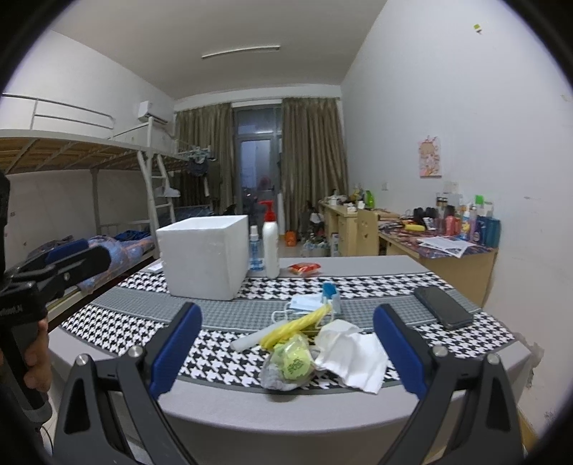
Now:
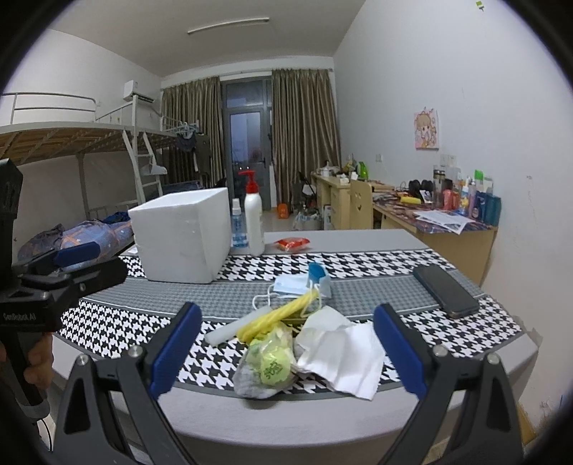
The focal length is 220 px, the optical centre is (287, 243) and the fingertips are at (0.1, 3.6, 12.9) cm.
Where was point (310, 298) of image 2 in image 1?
[324, 312]
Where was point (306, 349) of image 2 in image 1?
[321, 351]
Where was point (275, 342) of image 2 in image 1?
[297, 344]
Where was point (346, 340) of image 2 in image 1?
[354, 346]
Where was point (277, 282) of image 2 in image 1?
[293, 301]
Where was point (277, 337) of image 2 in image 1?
[298, 339]
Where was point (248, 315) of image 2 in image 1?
[268, 327]
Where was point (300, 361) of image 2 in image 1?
[317, 360]
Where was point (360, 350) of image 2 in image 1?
[366, 355]
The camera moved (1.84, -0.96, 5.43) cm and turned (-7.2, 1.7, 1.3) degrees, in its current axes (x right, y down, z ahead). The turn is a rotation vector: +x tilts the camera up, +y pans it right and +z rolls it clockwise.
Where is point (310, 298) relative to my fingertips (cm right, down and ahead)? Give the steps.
In image 1: (324, 312)
Lens distortion: too large to triangulate
Estimated depth ≈ 27.1 cm
Right of the camera ≈ 3.0 cm
Down from the camera ≈ 6.9 cm
From the fingertips = (right, down, depth) - fingertips = (3.0, 6.9, 27.1) - (0.1, 3.6, 12.9) = (2.9, 3.3, 14.2) cm
Between the fingers? no
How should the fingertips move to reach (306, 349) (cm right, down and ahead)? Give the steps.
In image 1: (321, 351)
Lens distortion: too large to triangulate
Estimated depth ≈ 21.5 cm
Right of the camera ≈ 2.1 cm
Down from the camera ≈ 11.3 cm
From the fingertips = (right, down, depth) - fingertips = (2.1, 11.3, 21.5) - (0.1, 3.6, 12.9) = (2.0, 7.7, 8.6) cm
Between the fingers? no
